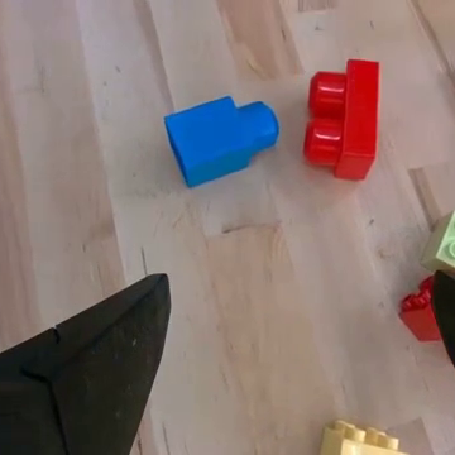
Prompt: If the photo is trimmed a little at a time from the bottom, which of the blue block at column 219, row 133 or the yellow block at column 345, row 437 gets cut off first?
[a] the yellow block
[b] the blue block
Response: [a] the yellow block

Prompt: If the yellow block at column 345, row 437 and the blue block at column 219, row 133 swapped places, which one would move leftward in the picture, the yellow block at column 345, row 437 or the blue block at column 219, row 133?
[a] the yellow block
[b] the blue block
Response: [a] the yellow block

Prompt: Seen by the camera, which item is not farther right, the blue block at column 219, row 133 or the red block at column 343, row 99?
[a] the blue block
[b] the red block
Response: [a] the blue block

